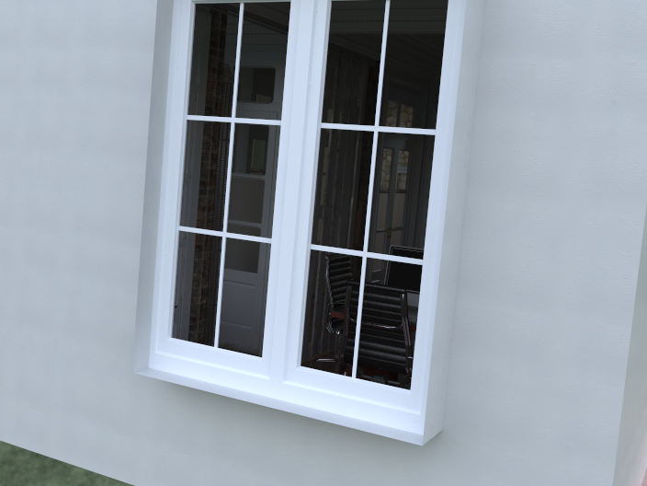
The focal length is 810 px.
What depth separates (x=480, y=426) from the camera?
350 cm

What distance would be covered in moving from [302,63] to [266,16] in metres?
2.39

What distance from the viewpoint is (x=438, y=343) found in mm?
3368

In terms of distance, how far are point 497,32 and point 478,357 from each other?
4.44ft

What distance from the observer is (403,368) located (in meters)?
5.44

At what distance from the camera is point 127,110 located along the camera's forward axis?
424cm

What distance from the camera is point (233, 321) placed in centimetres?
744

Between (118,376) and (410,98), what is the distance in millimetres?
5391

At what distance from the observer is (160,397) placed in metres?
4.24

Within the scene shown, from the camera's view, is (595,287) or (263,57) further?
(263,57)

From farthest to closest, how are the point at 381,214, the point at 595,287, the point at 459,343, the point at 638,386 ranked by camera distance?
the point at 381,214, the point at 638,386, the point at 459,343, the point at 595,287

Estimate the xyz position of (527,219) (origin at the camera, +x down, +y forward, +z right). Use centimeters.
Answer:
(-10, 336, 83)

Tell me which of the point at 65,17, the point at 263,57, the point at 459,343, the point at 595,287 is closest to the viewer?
the point at 595,287

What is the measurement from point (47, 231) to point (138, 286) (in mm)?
930

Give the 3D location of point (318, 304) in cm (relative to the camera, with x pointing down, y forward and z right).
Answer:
(55, 739, -5)

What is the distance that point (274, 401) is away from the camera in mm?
3729

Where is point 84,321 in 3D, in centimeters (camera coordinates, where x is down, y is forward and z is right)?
(43, 445, -132)

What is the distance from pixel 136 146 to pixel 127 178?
0.17m

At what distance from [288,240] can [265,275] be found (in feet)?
11.7

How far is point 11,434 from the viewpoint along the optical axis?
15.6ft

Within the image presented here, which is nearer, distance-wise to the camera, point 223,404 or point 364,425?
point 364,425

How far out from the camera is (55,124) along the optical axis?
14.6 ft

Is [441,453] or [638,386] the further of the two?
[638,386]
